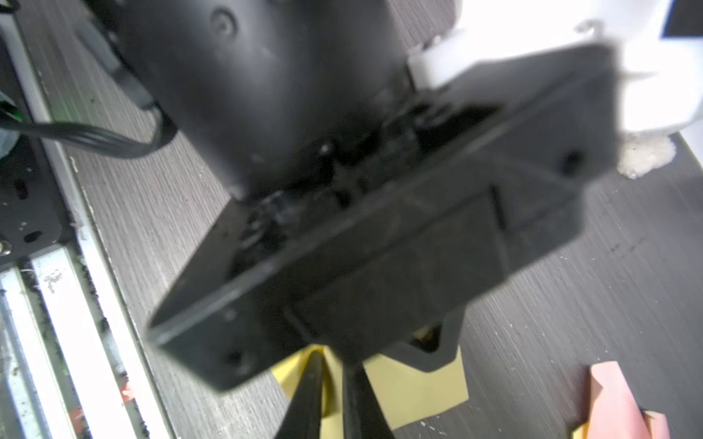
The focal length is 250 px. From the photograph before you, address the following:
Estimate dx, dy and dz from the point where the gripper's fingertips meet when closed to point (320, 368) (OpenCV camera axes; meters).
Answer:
(-0.007, -0.005, -0.012)

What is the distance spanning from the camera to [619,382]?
249mm

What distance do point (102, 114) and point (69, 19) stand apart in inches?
3.68

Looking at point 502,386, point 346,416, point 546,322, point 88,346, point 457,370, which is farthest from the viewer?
point 546,322

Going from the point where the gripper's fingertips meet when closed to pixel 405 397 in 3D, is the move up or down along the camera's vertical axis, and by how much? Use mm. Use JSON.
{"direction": "down", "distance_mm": 24}

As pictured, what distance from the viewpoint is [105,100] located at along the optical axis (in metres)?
0.211

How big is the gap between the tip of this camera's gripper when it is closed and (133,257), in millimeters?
189

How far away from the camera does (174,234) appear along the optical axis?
20.1 cm

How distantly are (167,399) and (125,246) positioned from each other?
11.2 centimetres

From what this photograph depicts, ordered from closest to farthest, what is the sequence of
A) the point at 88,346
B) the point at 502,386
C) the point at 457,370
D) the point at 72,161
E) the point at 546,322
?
the point at 457,370 < the point at 88,346 < the point at 72,161 < the point at 502,386 < the point at 546,322

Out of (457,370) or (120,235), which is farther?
(120,235)

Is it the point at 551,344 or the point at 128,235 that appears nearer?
the point at 128,235

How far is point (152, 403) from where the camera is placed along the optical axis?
17.5 centimetres

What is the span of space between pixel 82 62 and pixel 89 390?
248mm

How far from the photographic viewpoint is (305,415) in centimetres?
6.4

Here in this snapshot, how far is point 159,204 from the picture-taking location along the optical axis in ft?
0.666

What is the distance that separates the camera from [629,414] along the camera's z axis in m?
0.236

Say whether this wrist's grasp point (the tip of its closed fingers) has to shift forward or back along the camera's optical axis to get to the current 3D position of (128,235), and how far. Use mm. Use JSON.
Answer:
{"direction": "forward", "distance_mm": 99}

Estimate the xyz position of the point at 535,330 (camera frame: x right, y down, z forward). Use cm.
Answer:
(19.8, 10.2, 24.6)

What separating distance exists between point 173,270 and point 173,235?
0.026 metres

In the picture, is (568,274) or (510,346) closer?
(510,346)

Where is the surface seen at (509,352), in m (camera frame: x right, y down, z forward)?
(0.165, 0.117, 0.236)

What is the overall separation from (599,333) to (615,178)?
0.610ft

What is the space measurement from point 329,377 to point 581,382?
0.303 metres

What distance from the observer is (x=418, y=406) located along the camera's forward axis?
116 mm

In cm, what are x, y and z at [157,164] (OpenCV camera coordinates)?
(-15.3, -4.5, 20.8)

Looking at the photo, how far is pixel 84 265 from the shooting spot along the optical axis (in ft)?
0.613
